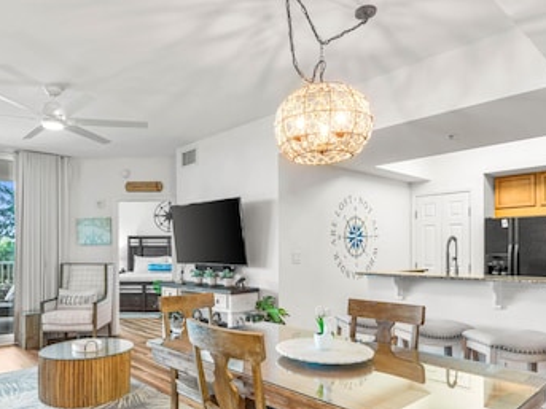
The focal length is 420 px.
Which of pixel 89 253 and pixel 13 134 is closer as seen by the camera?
pixel 13 134

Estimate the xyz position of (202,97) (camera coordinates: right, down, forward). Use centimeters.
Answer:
(-66, -95, 393)

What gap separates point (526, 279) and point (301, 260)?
2069mm

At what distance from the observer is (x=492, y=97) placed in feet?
9.96

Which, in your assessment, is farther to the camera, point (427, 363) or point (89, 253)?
point (89, 253)

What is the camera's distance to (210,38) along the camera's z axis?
2876 mm

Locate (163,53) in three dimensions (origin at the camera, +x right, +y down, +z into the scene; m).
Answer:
(-0.79, -1.05, 3.05)

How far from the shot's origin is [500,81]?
9.86 ft

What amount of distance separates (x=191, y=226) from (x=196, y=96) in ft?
5.59

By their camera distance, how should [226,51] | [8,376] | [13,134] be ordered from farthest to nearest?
1. [13,134]
2. [8,376]
3. [226,51]

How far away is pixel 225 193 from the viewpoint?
498 centimetres

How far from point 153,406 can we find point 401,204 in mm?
4442

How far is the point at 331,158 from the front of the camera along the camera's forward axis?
2.36 metres

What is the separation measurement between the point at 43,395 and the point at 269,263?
7.92ft

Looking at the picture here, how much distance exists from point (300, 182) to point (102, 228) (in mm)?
3111

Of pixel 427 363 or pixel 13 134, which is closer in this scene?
pixel 427 363

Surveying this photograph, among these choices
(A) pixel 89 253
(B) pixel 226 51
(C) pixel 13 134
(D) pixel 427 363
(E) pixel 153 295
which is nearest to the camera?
(D) pixel 427 363

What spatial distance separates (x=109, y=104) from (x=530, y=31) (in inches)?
128

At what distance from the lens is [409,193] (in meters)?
6.41

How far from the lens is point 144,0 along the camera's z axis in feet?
7.95

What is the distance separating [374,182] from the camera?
576cm

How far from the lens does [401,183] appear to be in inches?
249

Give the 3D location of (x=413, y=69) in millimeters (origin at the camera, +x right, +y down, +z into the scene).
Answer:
(1018, -986, 3452)
